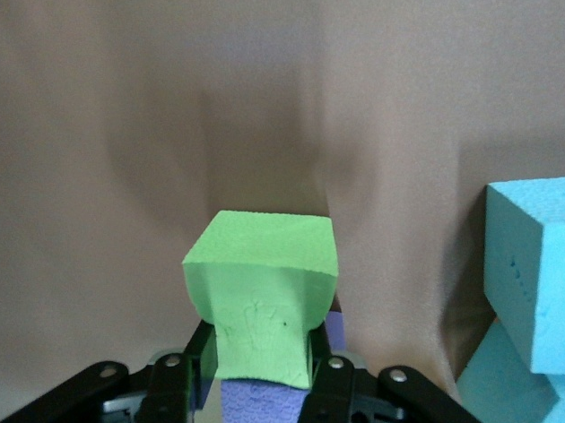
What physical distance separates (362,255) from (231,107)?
10.6cm

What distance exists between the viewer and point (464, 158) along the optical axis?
165mm

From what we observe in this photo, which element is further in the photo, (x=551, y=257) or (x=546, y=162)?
(x=546, y=162)

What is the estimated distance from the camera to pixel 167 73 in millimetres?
181

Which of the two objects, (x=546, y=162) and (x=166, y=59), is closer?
(x=546, y=162)

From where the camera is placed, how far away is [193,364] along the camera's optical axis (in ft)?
0.40

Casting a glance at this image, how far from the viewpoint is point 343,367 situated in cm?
11.3

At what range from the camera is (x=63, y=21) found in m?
0.18

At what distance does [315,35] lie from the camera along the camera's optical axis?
16.1cm

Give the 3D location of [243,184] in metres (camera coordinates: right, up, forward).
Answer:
(-0.021, 0.015, 0.191)

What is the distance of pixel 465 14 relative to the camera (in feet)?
0.48

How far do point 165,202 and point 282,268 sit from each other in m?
0.10

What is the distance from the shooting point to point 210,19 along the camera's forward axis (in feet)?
0.55

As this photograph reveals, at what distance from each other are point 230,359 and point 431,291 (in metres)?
0.11

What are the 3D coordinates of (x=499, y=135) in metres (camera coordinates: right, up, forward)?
(0.100, 0.035, 0.159)

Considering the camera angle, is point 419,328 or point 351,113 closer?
point 351,113

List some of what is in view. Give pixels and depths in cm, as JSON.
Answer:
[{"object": "green block", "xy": [265, 292], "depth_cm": 13.6}]

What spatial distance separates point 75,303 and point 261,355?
0.554ft
